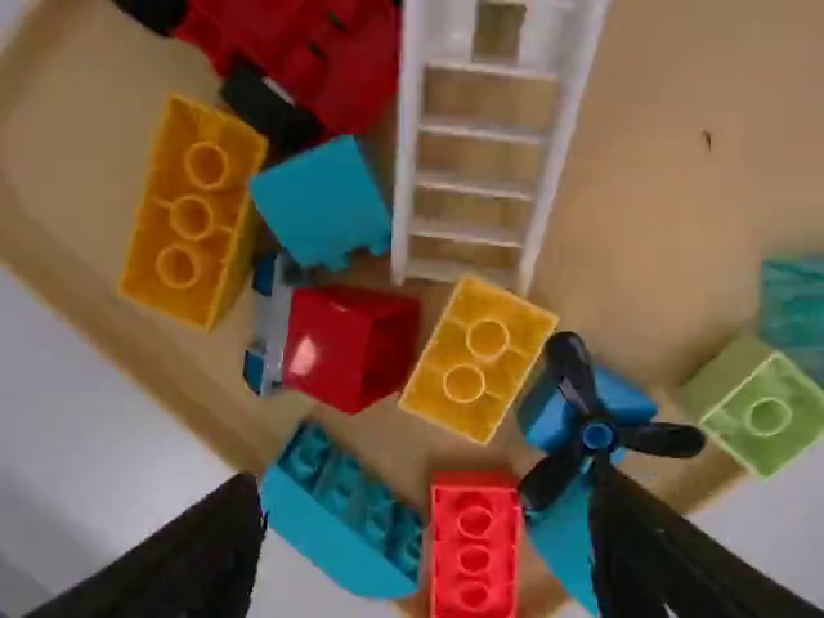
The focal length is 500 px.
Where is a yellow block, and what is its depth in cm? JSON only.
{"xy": [491, 334], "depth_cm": 15.3}
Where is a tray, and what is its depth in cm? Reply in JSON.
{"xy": [693, 179], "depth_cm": 16.0}
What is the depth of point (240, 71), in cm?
13.9
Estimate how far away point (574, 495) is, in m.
0.171
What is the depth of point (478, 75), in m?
0.156
